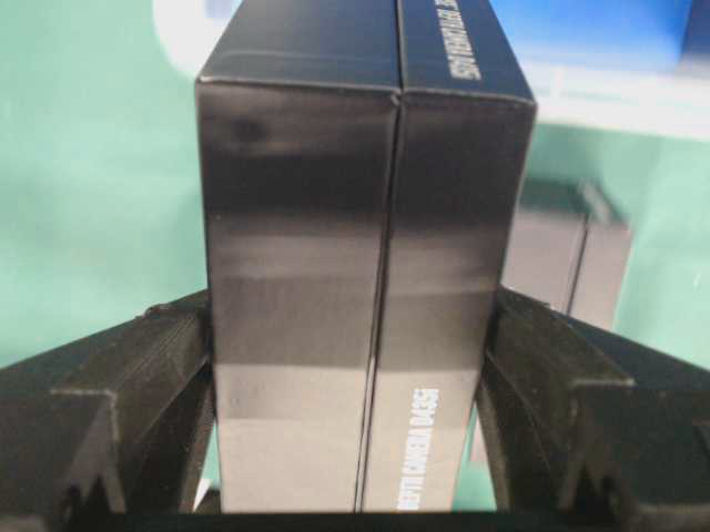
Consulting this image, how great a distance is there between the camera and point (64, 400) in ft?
0.297

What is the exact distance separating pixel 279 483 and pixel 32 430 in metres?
0.073

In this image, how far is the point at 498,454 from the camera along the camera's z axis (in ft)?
0.437

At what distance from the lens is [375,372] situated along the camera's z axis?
0.130 meters

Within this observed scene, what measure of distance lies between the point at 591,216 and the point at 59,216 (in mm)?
339

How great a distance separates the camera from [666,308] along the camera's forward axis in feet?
1.377

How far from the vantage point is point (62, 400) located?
0.297 ft

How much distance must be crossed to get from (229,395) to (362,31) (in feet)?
0.224

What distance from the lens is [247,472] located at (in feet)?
0.477

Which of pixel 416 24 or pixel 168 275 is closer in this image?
pixel 416 24

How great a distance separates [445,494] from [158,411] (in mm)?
64

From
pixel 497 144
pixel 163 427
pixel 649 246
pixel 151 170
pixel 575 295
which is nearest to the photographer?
pixel 497 144

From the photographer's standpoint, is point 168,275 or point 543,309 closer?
point 543,309

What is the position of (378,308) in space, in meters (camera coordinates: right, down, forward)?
(0.005, 0.006, 0.121)

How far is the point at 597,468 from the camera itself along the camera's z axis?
0.090 metres

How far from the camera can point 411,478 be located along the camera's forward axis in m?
0.146

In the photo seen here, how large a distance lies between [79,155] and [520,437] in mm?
407

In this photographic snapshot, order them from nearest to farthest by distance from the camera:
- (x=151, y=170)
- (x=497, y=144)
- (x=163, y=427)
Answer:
(x=497, y=144) < (x=163, y=427) < (x=151, y=170)

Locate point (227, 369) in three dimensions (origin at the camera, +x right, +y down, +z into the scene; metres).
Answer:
(-0.022, 0.017, 0.129)

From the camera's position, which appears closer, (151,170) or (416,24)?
(416,24)

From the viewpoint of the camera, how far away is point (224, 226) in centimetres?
11.1

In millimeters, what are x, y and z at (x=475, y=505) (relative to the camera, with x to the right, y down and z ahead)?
(85, 157, 491)

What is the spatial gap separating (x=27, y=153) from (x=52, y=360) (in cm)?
40.8
